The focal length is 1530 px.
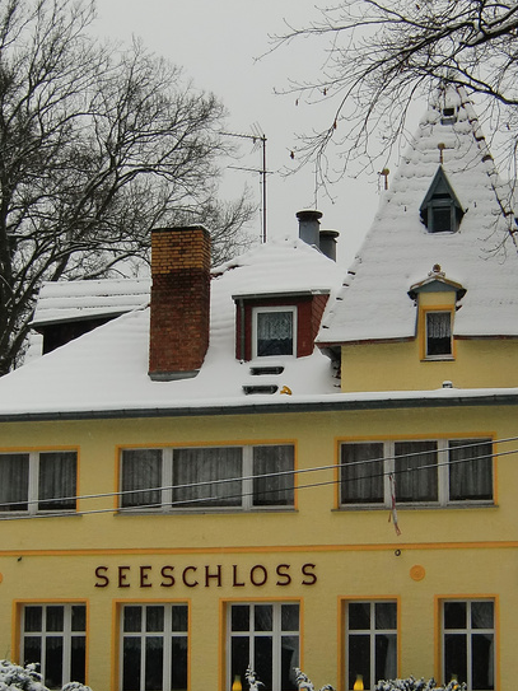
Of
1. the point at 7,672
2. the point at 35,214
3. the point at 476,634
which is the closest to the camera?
the point at 7,672

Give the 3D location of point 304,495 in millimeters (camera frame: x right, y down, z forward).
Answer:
(790, 2594, 26371)

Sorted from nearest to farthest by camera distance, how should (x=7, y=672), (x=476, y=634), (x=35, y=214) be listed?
1. (x=7, y=672)
2. (x=476, y=634)
3. (x=35, y=214)

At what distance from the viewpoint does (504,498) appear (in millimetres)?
25167

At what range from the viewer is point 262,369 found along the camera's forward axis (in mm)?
28460

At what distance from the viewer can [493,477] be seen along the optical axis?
83.2 ft

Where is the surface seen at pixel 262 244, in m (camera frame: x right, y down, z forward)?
(0.08, -2.01, 30.86)

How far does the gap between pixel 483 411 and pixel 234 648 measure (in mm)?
5915

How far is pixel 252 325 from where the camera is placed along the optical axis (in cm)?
2920

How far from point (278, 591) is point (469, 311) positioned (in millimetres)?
5935

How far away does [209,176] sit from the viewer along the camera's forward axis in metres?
38.8

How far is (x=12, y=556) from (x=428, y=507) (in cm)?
760

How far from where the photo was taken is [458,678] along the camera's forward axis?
24883 millimetres

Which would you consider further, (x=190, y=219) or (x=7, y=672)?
(x=190, y=219)

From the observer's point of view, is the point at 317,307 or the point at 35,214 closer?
the point at 317,307

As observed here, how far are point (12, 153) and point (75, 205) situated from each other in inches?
76.6

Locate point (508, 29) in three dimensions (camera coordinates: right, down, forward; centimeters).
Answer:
(169, -214, 1043)

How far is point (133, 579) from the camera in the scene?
26868 mm

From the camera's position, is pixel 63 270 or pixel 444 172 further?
pixel 63 270

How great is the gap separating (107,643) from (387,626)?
16.3 ft

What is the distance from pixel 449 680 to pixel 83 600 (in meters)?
6.71

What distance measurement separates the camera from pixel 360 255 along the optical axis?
28.4 m

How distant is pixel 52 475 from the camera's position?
91.6 feet
